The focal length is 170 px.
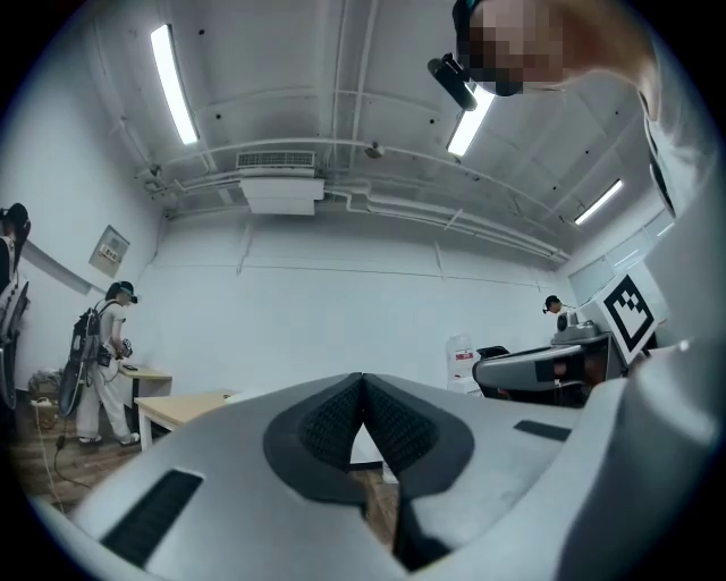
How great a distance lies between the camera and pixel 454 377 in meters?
1.649

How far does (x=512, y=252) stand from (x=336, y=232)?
11.817ft

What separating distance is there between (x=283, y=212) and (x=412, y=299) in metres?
2.059

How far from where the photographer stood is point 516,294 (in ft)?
8.099

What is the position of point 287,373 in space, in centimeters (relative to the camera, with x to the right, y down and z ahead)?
(-75.5, 85.8, 154.1)

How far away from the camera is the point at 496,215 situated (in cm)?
266.6

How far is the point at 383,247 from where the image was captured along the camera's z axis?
236.5 cm

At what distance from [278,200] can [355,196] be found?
1006 millimetres

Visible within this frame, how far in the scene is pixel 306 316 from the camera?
181.5 cm

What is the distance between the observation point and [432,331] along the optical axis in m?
1.961

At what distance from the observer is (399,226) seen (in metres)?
2.601

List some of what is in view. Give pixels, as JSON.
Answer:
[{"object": "person", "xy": [107, 364]}]

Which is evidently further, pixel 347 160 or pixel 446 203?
pixel 446 203

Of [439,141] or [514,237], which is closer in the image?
[439,141]

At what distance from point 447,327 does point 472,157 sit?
8.454 feet

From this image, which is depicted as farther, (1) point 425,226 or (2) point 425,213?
(1) point 425,226

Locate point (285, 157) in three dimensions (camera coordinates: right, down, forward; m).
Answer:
(-0.835, -1.426, 1.489)

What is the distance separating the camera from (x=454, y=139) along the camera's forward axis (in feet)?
3.899
